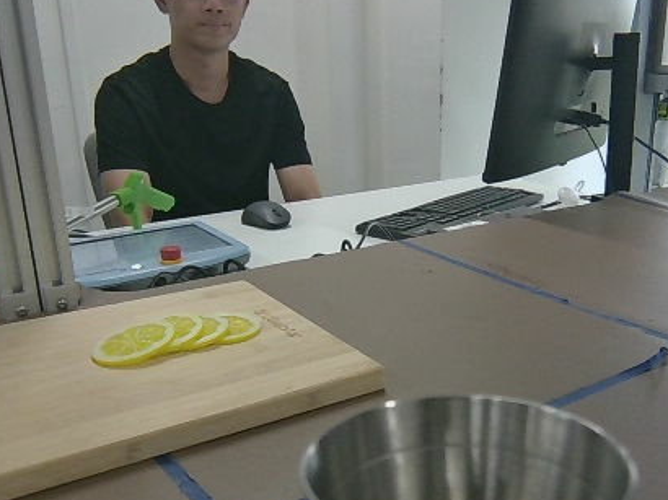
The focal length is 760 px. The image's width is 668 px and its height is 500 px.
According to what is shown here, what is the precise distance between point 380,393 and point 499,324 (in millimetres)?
163

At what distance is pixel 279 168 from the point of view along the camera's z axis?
69.20 inches

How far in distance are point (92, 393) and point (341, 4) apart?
2.456 m

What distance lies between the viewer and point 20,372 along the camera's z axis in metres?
0.530

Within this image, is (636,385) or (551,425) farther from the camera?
(636,385)

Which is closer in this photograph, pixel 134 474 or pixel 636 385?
pixel 134 474

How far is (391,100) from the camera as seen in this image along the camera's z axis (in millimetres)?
2649

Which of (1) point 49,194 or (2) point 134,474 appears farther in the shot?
(1) point 49,194

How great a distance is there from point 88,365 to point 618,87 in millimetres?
937

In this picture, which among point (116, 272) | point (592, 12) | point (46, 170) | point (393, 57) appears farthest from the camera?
point (393, 57)

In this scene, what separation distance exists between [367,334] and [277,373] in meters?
0.129

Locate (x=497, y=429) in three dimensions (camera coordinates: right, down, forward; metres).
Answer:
(0.028, 0.031, 0.128)

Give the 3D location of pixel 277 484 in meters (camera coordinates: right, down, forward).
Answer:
(-0.031, 0.130, 0.414)

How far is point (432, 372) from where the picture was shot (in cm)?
54.9

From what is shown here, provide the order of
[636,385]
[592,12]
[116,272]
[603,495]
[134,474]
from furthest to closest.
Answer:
1. [592,12]
2. [116,272]
3. [636,385]
4. [134,474]
5. [603,495]

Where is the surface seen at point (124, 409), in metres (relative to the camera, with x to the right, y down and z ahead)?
(-0.128, 0.098, 0.472)

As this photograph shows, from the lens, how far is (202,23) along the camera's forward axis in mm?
1563

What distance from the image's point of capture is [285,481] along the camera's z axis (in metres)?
0.416

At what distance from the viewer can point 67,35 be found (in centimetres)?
248.2

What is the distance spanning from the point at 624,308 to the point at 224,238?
69.5cm

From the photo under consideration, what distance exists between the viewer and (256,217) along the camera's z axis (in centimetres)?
141.4

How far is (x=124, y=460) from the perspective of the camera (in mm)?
435
